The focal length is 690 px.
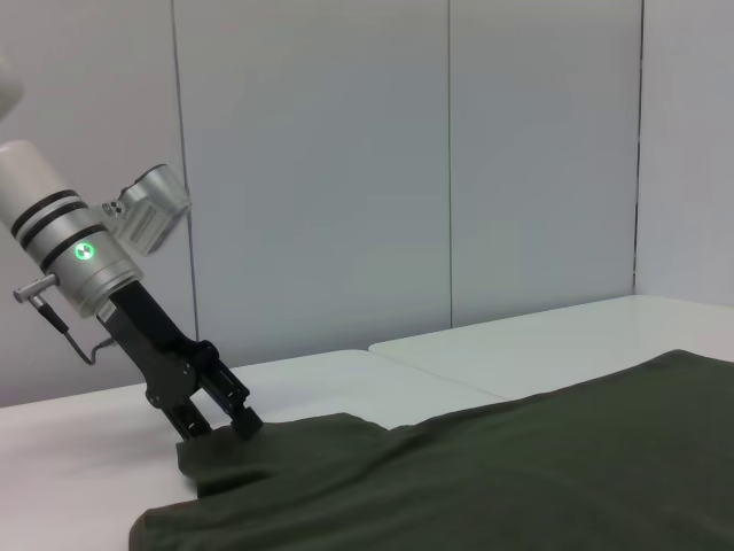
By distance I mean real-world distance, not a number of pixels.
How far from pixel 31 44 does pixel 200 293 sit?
1.112 feet

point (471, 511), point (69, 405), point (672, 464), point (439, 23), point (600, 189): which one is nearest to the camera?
point (471, 511)

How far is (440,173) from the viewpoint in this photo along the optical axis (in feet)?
3.39

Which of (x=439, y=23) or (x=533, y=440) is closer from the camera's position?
(x=533, y=440)

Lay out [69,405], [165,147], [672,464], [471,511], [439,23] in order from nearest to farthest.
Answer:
[471,511] < [672,464] < [69,405] < [165,147] < [439,23]

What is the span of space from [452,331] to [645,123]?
19.85 inches

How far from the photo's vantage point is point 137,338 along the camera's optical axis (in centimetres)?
57.3

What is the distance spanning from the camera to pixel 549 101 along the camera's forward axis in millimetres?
1105

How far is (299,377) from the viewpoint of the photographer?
81.2cm

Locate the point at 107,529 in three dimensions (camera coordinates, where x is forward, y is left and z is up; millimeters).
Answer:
(469, 178, -169)

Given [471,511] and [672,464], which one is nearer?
[471,511]

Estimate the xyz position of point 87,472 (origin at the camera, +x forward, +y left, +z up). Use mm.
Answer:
(563, 230, -157)

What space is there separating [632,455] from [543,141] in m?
0.67

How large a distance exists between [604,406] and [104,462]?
0.45m

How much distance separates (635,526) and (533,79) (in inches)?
31.49

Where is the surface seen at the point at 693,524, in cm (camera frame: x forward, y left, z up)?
(43.9, -20.0, -15.5)

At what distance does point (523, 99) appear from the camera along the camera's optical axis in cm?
108.2

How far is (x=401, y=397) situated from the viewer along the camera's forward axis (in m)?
0.72

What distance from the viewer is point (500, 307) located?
3.653 feet

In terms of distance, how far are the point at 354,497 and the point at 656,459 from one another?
9.35 inches

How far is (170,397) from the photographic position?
1.916 ft

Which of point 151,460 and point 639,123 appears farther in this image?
point 639,123

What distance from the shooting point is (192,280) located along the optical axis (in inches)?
34.73
